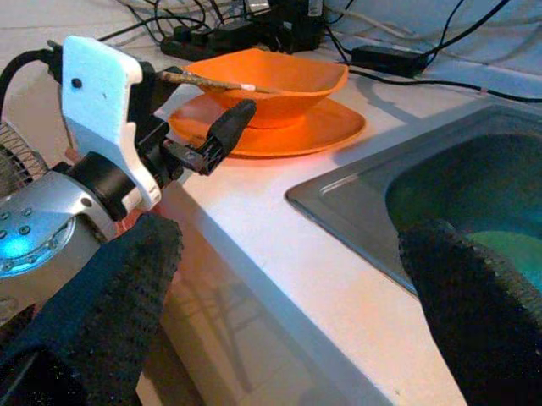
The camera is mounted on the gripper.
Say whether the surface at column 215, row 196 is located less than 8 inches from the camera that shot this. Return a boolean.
False

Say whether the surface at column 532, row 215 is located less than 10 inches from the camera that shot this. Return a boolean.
False

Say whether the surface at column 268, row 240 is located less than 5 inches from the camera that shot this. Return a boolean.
False

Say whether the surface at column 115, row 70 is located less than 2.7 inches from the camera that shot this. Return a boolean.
False

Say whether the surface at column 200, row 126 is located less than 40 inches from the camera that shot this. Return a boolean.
True

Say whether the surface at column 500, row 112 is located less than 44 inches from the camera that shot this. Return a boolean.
True

